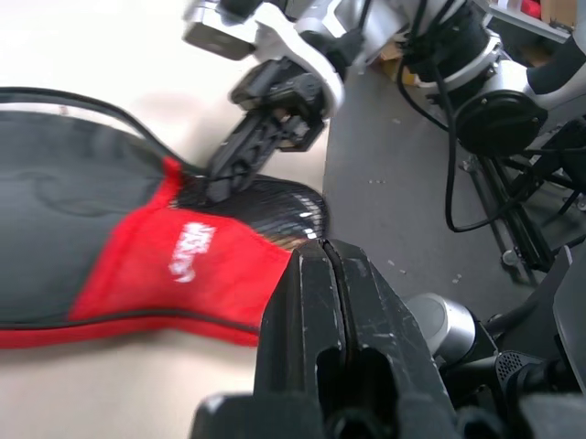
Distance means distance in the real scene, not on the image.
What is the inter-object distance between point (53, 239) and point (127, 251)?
4.3cm

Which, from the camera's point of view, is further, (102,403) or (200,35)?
(200,35)

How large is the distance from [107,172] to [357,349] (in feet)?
0.74

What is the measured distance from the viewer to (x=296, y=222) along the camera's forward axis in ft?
0.85

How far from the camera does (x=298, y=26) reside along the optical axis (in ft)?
0.77

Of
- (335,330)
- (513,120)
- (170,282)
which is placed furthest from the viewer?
(513,120)

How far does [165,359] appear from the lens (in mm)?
179

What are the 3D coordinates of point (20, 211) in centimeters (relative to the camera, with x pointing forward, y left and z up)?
(19.7, 15.0, 0.6)

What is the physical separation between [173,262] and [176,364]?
5.1cm

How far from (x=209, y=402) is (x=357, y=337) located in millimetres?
26

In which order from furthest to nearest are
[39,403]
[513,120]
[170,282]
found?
[513,120] → [170,282] → [39,403]

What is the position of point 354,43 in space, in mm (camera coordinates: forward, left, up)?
(234, -40, 116)

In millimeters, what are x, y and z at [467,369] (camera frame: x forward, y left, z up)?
(365, -176, -150)

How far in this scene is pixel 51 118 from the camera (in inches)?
9.76

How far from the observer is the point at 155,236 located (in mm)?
199

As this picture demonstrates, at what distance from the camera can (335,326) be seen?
0.205ft

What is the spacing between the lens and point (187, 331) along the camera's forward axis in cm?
19.2

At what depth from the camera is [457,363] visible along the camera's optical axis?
1.226ft

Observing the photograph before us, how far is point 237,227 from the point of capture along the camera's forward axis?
218 millimetres

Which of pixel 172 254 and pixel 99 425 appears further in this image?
pixel 172 254

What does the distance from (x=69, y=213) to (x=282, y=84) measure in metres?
0.15

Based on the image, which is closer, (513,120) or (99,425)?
(99,425)
